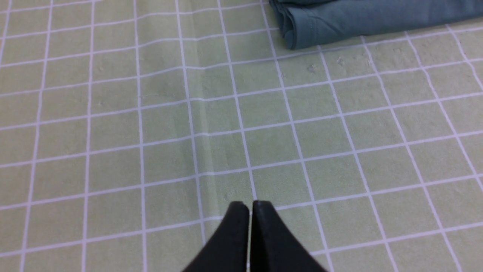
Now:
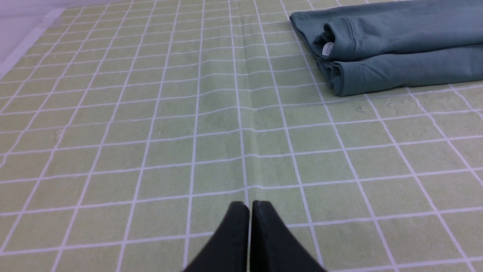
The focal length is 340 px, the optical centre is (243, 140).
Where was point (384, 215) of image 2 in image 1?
[323, 198]
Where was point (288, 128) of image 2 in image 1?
[238, 96]
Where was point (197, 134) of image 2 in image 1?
[142, 106]
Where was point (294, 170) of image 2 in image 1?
[243, 150]
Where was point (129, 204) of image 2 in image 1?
[82, 198]
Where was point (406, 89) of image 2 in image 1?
[361, 38]
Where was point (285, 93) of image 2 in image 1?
[235, 45]
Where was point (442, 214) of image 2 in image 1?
[373, 196]
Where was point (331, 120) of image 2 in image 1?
[282, 84]
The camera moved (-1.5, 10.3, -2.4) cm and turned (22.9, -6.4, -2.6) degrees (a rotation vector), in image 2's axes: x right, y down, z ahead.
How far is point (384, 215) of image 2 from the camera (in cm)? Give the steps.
In image 1: (323, 198)
Lens distortion: small
Without the rotation = (323, 198) rotated by (-22.9, 6.4, 2.6) degrees = (376, 369)
Disparity in y = 369 - 215 = 154 px
Pixels from centre = 369 - 140 = 229 px
Depth = (focal length × move down - pixels from centre × move ahead) / disparity = (340 × 10.3 - 229 × (-2.4)) / 154 = (3502 - (-549.6)) / 154 = 4051.6 / 154 = 26.3 cm
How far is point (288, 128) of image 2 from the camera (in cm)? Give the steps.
In image 1: (238, 96)
Lens distortion: small
Without the rotation = (238, 96) rotated by (-22.9, 6.4, 2.6) degrees = (276, 235)
Disparity in y = 235 - 128 = 107 px
Pixels from centre = 235 - 140 = 95 px
Depth = (focal length × move down - pixels from centre × move ahead) / disparity = (340 × 10.3 - 95 × (-2.4)) / 107 = (3502 - (-228)) / 107 = 3730 / 107 = 34.9 cm
